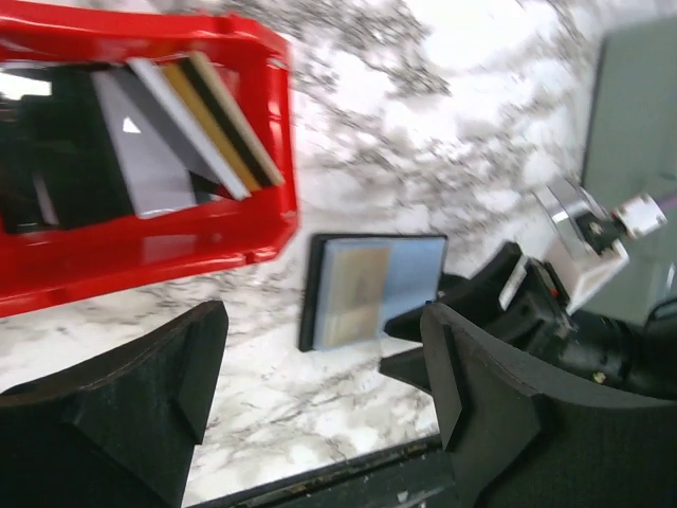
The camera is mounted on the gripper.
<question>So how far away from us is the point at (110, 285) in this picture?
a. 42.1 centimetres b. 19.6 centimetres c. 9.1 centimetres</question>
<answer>b</answer>
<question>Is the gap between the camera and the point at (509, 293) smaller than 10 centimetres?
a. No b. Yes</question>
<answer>a</answer>
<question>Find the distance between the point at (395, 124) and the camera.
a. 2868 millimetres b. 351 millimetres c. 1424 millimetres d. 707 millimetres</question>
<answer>b</answer>
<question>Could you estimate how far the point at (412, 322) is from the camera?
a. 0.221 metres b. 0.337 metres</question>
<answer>b</answer>
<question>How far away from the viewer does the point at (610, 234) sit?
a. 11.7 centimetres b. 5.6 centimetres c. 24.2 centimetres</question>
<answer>c</answer>
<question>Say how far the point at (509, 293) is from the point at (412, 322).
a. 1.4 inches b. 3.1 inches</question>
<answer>b</answer>
